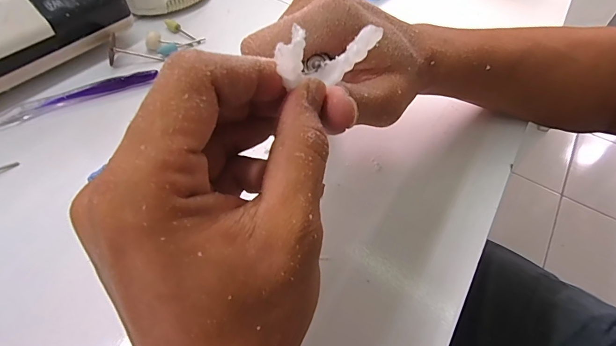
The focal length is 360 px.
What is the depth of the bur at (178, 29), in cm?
37.4
